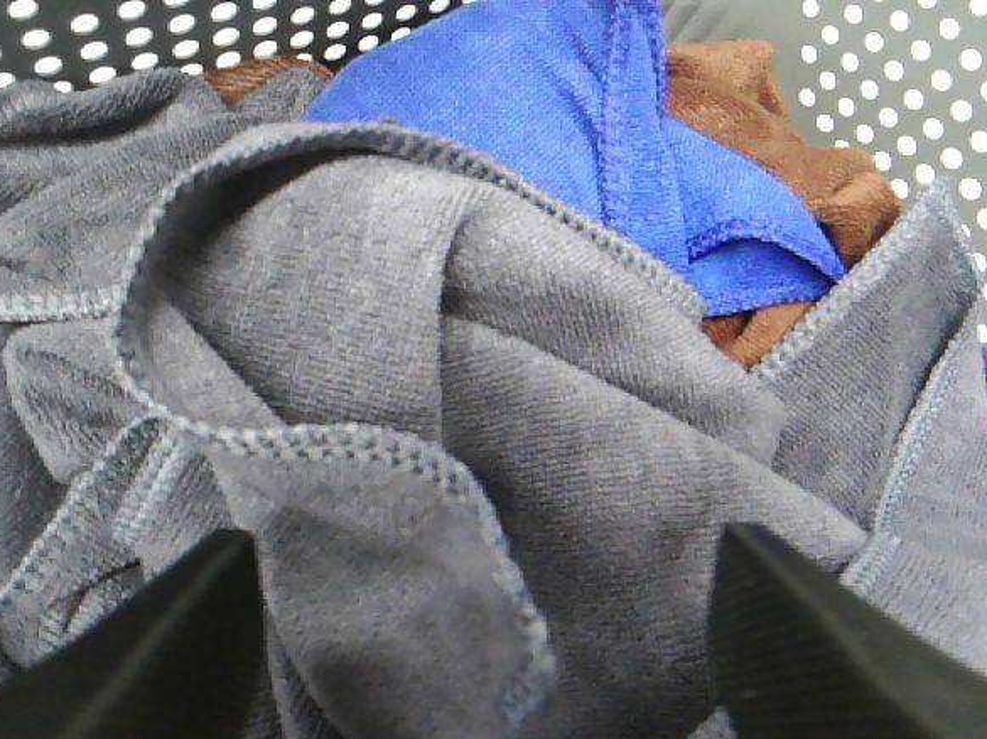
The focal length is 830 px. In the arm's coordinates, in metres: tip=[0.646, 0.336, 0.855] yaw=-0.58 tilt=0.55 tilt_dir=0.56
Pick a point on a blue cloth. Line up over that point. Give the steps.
Blue cloth: at (552, 88)
Going straight down, the gripper lands at: (483, 586)
Gap right in the picture ≈ 0.033 m
Gap up in the picture ≈ 0.110 m
Picture right, in the arm's axes = (cos(yaw), sin(yaw)) = (cos(-0.58), sin(-0.58)) = (0.836, -0.548)
Picture up, in the arm's axes = (-sin(yaw), cos(yaw)) = (0.548, 0.836)
Move = gap right * picture right + gap up * picture up = 0.033 * (0.836, -0.548) + 0.110 * (0.548, 0.836) = (0.088, 0.074) m
New position = tip + move = (0.646, 0.336) + (0.088, 0.074) = (0.734, 0.410) m
Distance to move = sqrt(0.088^2 + 0.074^2) = 0.115 m
Already lined up (within 0.02 m)? 0.115 >= 0.02, so no
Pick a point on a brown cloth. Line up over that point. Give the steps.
Brown cloth: at (726, 91)
Going straight down, the gripper lands at: (483, 586)
Gap right in the picture ≈ 0.096 m
Gap up in the picture ≈ 0.129 m
Picture right, in the arm's axes = (cos(yaw), sin(yaw)) = (cos(-0.58), sin(-0.58)) = (0.836, -0.548)
Picture up, in the arm's axes = (-sin(yaw), cos(yaw)) = (0.548, 0.836)
Move = gap right * picture right + gap up * picture up = 0.096 * (0.836, -0.548) + 0.129 * (0.548, 0.836) = (0.151, 0.055) m
New position = tip + move = (0.646, 0.336) + (0.151, 0.055) = (0.797, 0.391) m
Distance to move = sqrt(0.151^2 + 0.055^2) = 0.161 m
Already lined up (within 0.02 m)? 0.161 >= 0.02, so no
